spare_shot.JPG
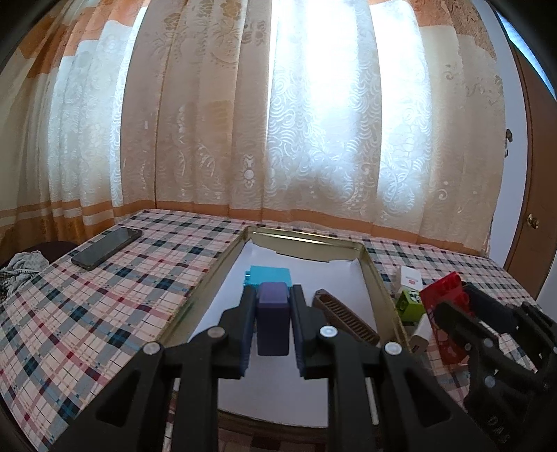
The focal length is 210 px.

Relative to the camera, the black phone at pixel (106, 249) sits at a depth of 30.5 cm.
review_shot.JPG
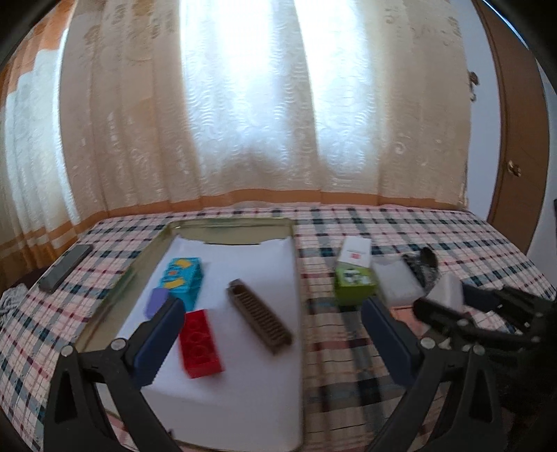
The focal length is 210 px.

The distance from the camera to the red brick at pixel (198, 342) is 15.7 cm.
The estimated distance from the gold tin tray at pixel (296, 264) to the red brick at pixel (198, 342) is 16.4 cm.
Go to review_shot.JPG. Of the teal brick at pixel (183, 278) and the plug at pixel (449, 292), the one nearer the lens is the plug.
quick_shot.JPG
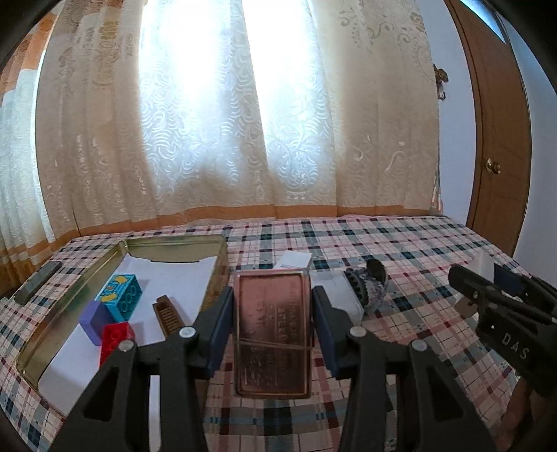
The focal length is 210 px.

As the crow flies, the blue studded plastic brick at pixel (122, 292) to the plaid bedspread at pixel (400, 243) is 45.9 cm.
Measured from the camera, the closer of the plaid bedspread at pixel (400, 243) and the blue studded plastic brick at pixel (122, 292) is the blue studded plastic brick.
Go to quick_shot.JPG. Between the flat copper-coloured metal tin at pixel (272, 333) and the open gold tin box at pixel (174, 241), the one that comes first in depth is the flat copper-coloured metal tin.
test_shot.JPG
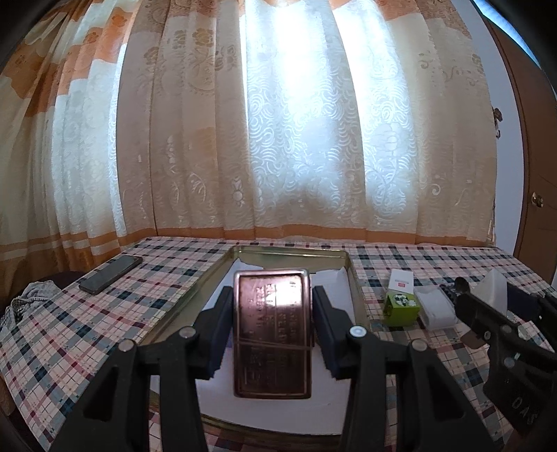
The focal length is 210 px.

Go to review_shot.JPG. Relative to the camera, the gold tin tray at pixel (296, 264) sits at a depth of 28.0 cm.
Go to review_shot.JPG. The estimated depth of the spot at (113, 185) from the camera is 44.5 cm.
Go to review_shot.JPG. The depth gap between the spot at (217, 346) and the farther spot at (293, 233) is 11.5 cm.
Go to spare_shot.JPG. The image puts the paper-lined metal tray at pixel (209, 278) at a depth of 22.3 cm.
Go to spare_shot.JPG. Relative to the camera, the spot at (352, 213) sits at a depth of 49.4 cm.
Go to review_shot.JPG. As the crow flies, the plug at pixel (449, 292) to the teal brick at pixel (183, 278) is 25.6 cm.
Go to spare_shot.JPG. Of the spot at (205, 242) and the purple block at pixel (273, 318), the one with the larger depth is the spot at (205, 242).
